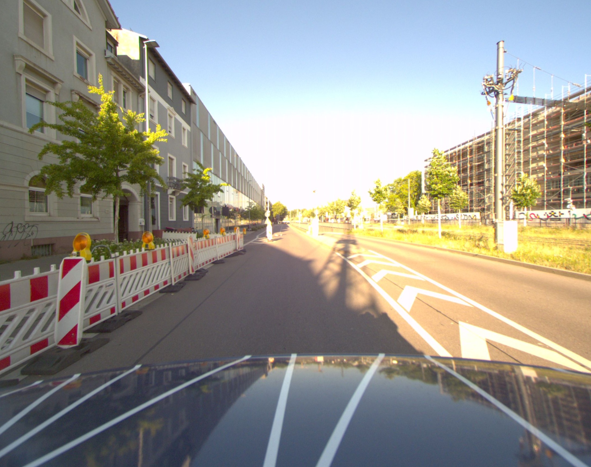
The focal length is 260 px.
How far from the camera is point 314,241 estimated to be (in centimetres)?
2193

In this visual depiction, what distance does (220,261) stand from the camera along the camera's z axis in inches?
429

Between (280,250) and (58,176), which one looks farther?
(280,250)

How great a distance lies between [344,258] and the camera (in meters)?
11.6

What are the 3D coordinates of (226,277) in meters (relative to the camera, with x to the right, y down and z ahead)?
(-2.20, 1.36, 8.26)

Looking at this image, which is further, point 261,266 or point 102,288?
point 261,266

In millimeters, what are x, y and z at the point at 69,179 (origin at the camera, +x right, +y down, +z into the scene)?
(-7616, -1827, 8662)

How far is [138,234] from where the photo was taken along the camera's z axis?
18228mm

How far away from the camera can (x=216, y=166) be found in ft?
132

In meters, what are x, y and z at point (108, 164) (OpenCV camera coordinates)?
(-6.60, -2.45, 9.06)

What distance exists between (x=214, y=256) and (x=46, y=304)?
712 centimetres

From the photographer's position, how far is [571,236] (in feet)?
71.0

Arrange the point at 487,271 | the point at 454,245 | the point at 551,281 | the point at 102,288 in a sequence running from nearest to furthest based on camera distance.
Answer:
the point at 102,288 < the point at 551,281 < the point at 487,271 < the point at 454,245

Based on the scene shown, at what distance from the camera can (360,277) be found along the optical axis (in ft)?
24.8

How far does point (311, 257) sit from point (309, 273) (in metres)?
3.66

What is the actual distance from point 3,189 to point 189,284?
8.69 metres

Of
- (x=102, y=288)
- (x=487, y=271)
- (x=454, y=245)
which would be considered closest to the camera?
(x=102, y=288)

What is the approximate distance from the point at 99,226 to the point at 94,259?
694 centimetres

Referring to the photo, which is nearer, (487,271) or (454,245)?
(487,271)

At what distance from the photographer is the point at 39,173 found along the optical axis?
8.93 meters

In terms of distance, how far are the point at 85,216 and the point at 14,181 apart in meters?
3.96

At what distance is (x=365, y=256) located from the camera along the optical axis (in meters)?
11.9

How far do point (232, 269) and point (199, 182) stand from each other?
42.5ft
